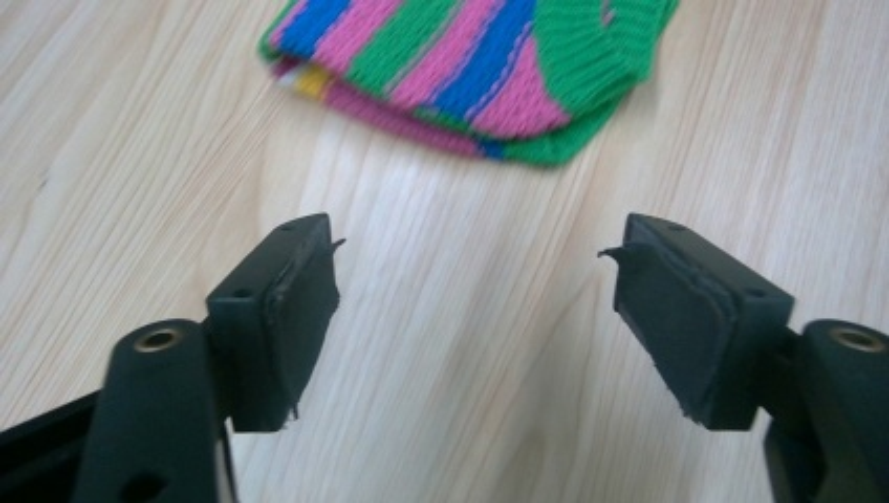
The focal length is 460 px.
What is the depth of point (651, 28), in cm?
15.8
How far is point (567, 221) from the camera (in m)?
0.15
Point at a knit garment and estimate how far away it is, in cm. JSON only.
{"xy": [495, 78], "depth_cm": 16.0}
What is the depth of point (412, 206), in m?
0.16
